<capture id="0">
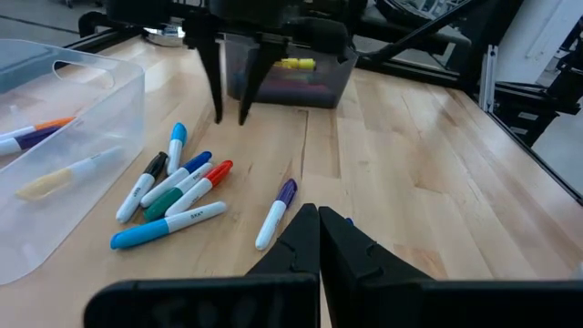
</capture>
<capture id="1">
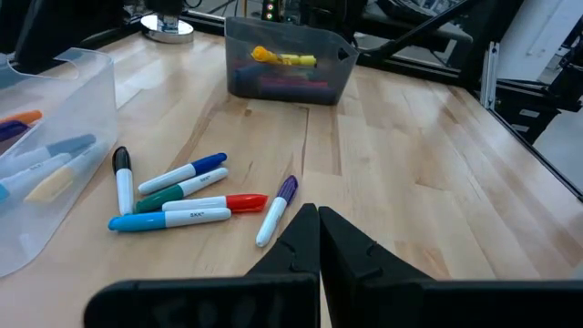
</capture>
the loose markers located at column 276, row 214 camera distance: 10.7 inches
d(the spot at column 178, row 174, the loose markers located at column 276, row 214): 4.1 inches
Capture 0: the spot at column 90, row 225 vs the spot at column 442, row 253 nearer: the spot at column 90, row 225
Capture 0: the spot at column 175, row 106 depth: 13.3 inches
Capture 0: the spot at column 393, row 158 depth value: 12.9 inches
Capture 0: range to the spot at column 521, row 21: 25.9 inches
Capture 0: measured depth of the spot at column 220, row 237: 7.8 inches
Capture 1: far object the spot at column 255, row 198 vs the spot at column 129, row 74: the spot at column 129, row 74
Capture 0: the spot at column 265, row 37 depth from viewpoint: 9.7 inches
